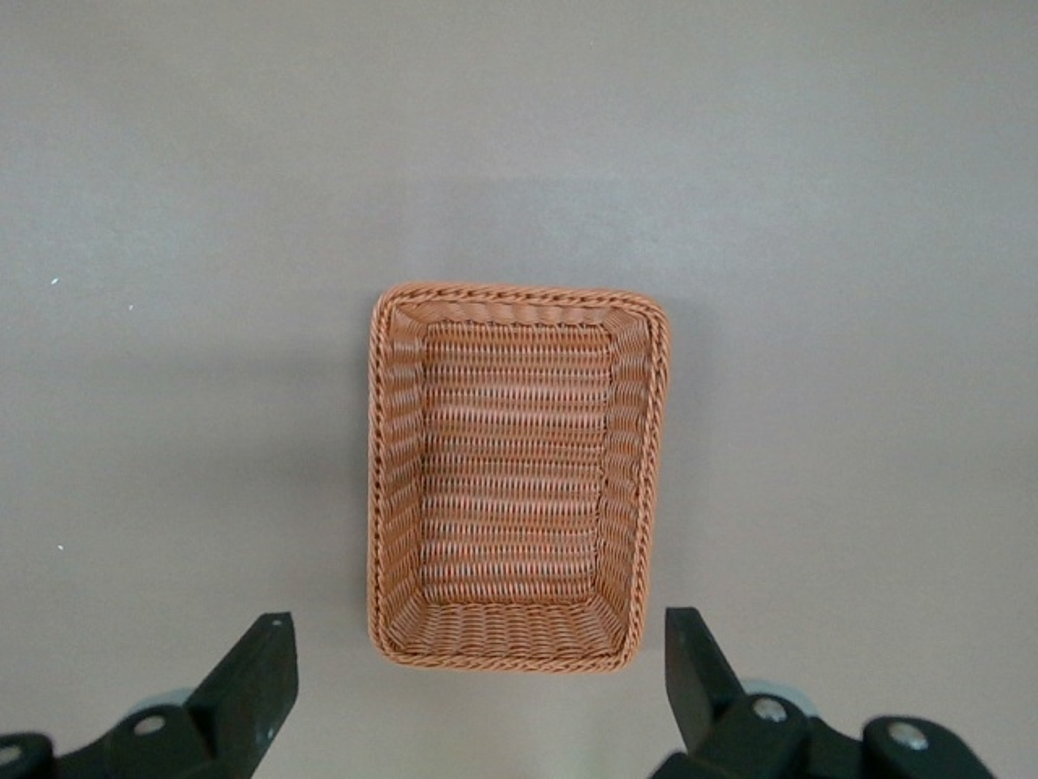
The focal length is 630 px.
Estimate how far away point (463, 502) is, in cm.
59.6
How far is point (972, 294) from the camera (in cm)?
56.6
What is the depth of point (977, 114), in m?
0.540
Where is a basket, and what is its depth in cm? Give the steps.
Pixel: (516, 409)
Opposite edges: (512, 668), (520, 287)
Size in the image = sqrt((520 - 512)^2 + (668 - 287)^2) = 381 px
Physical size ≈ 34.1 cm
Distance from the camera = focal length * physical size / size in the image = 630 * 34.1 / 381 = 56.4 cm
